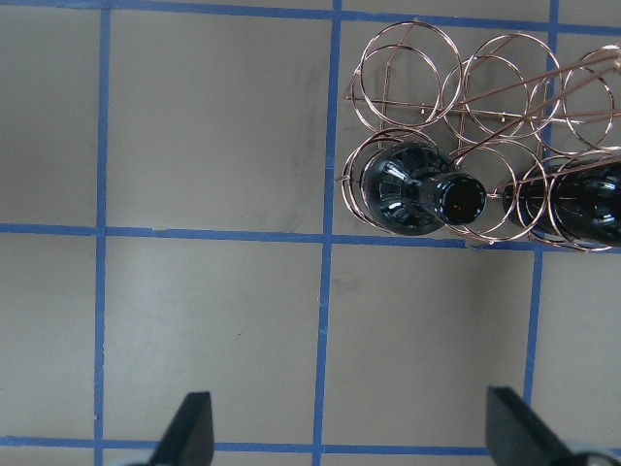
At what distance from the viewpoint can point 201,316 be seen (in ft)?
1.624

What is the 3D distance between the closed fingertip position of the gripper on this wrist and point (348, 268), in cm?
33.8

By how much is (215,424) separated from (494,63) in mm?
502

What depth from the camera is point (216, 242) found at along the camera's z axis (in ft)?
1.608

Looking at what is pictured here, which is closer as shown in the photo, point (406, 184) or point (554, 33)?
point (406, 184)

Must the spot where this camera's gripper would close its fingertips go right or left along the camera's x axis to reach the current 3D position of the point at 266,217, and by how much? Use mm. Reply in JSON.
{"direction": "left", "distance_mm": 62}

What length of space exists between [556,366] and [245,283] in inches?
14.30

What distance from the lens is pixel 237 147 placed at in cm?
48.3

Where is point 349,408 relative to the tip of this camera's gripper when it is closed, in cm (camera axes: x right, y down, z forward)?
(3.0, 13.9, 34.7)

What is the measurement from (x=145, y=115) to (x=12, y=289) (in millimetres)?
239

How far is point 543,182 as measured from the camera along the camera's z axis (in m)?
0.411

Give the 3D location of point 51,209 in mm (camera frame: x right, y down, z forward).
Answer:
(-279, -26, 483)

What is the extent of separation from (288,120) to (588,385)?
452 millimetres

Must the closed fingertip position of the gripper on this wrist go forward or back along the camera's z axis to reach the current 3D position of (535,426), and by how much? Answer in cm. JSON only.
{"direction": "back", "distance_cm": 4.3}

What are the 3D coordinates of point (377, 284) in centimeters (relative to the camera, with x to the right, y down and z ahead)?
(7.2, 5.7, 49.8)

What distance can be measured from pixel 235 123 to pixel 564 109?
35.2 cm

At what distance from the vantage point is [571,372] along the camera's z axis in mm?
512

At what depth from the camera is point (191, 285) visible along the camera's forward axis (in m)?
0.493

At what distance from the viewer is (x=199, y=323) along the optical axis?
49.6 centimetres

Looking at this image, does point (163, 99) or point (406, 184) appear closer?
point (406, 184)

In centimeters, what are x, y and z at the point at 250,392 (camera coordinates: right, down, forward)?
(-6.9, 17.8, 50.3)

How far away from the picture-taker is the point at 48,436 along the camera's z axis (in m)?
0.499

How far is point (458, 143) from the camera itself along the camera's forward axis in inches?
19.41

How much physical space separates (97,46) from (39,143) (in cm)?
12.0
